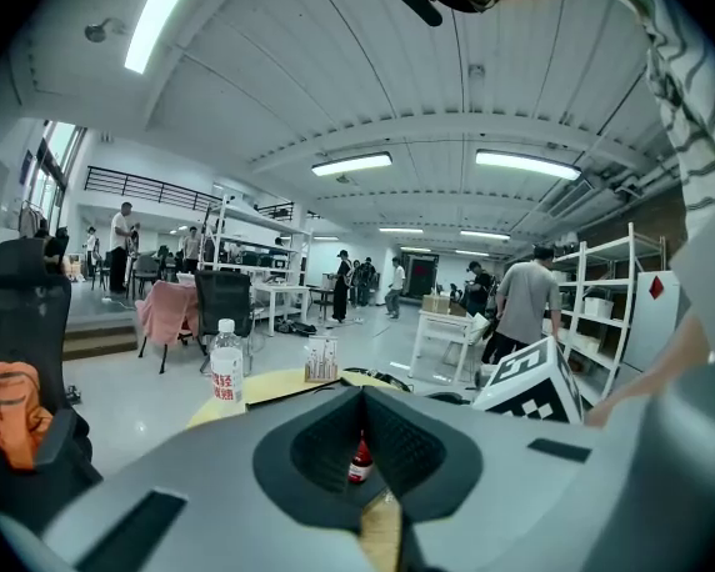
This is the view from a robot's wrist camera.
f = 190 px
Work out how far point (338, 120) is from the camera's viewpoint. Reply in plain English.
Its depth is about 1.82 metres.
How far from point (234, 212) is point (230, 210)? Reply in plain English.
Around 0.15 metres, point to point.
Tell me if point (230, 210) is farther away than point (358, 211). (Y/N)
N
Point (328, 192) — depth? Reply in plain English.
Close to 3.96 metres.
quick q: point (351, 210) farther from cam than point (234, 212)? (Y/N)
Y
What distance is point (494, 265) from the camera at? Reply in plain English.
Depth: 4.41 metres.
